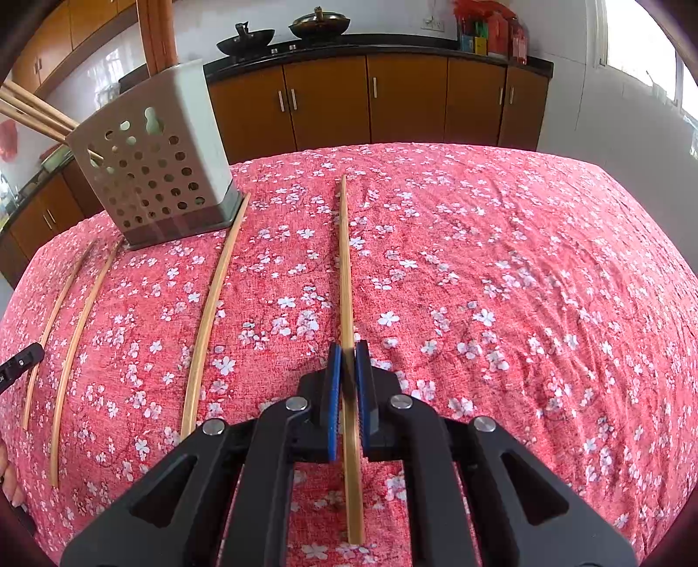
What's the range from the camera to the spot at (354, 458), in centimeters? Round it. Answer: 10 centimeters
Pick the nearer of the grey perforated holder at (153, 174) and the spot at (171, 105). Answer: The spot at (171, 105)
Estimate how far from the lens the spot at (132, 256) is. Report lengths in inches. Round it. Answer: 8 inches
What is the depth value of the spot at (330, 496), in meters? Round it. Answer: 0.09 meters
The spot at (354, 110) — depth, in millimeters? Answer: 1097 millimeters
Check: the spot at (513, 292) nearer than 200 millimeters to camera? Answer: Yes
